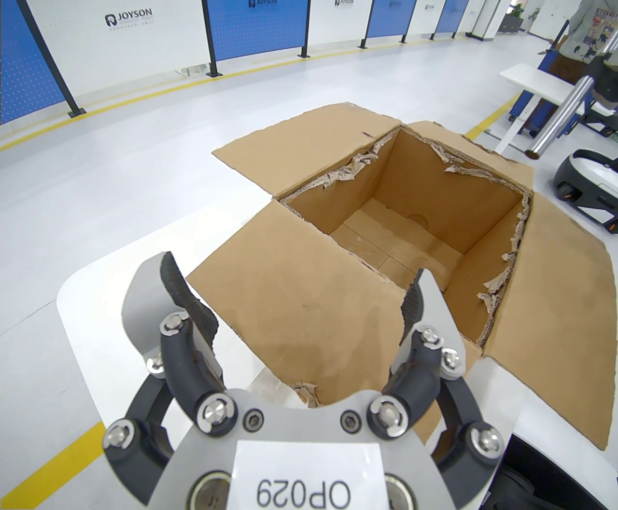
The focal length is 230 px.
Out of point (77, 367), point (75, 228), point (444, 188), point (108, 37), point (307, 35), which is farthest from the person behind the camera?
point (307, 35)

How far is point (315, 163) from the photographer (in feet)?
0.961

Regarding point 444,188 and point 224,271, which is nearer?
point 224,271

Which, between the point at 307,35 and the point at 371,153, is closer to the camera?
the point at 371,153

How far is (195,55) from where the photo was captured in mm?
2310

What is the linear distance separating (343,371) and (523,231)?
0.290m

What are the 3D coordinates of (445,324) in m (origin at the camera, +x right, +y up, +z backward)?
(0.056, -0.024, -0.087)

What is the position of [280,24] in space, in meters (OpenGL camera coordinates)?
(-0.232, 2.854, -2.625)

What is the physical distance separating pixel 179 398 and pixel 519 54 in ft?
24.352

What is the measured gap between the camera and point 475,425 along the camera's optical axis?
0.227 feet

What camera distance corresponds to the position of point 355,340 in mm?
180

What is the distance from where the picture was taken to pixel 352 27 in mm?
3217

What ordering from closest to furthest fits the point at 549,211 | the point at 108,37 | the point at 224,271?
1. the point at 224,271
2. the point at 549,211
3. the point at 108,37

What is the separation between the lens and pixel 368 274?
0.206m

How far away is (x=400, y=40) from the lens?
3.987m

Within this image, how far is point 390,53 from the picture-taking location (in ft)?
11.411

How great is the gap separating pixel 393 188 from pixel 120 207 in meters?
1.505

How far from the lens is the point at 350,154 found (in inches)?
12.42

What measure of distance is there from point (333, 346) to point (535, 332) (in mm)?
169

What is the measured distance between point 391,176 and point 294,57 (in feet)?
12.022

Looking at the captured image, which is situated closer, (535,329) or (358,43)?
(535,329)

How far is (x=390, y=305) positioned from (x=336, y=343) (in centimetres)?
5.6

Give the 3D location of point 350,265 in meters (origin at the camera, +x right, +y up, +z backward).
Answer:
(0.046, -0.004, -0.210)
